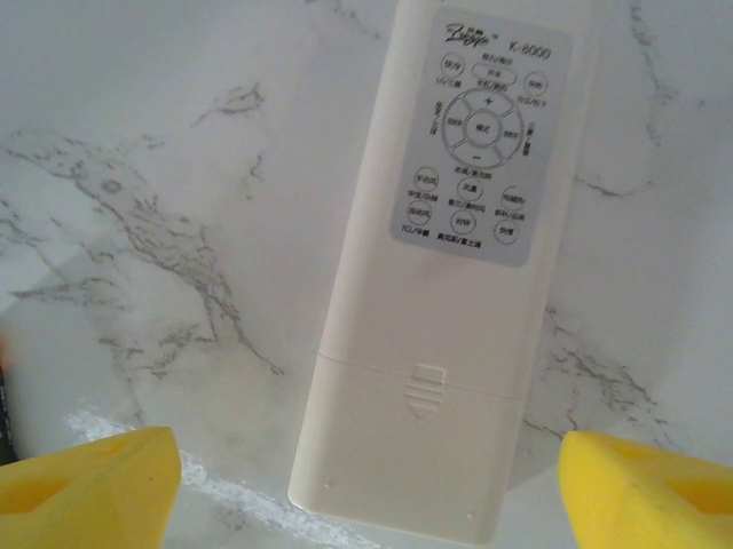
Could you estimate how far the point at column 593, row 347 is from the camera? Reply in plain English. Along the camera's viewing axis, the point at column 593, row 347 is 0.131 m out.
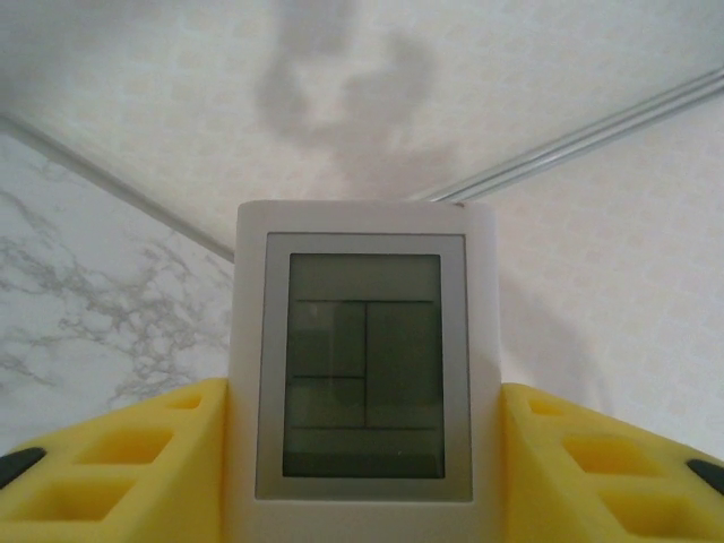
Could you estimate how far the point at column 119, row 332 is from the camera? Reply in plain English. Along the camera's viewing axis, the point at column 119, row 332 is 0.494 m out.
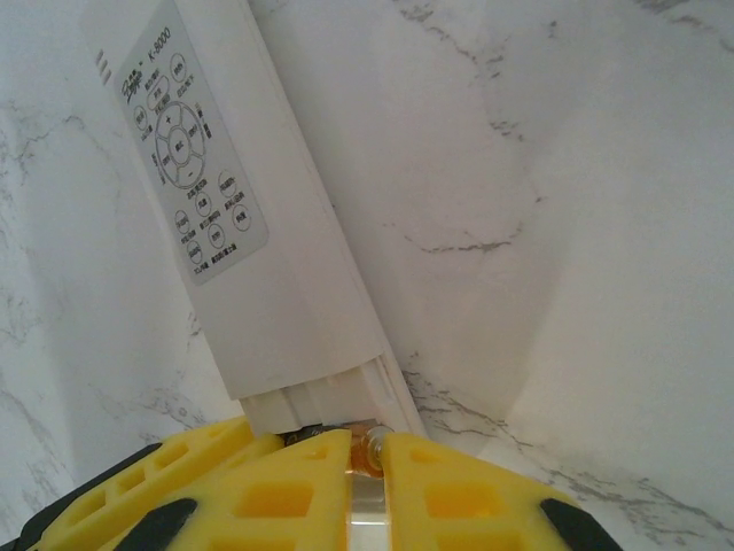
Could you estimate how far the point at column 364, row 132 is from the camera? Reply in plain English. Along the camera's viewing axis, the point at column 364, row 132 is 0.100 m out.
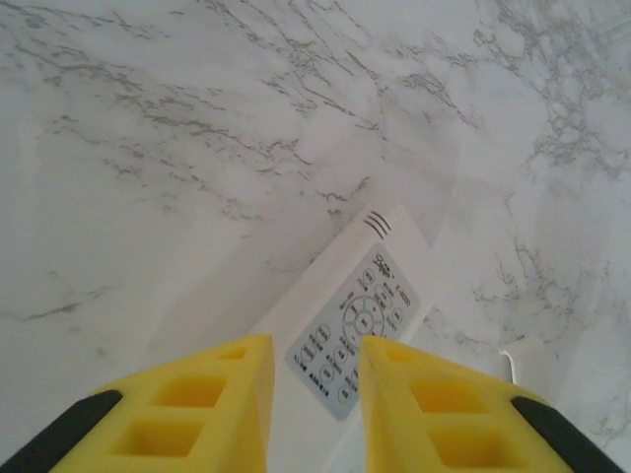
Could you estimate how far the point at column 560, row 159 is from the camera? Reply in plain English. Along the camera's viewing axis, the point at column 560, row 159 is 0.296 m out.
